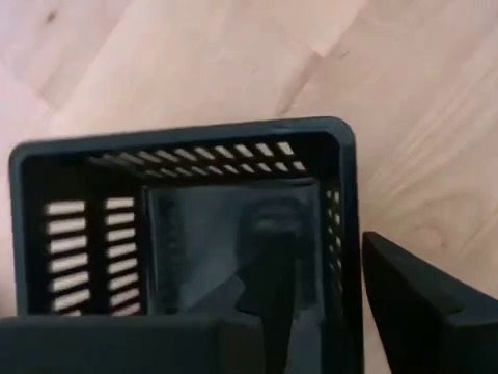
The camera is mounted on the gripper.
* **the black basket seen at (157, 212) separation from fingertips:** 9.4 cm
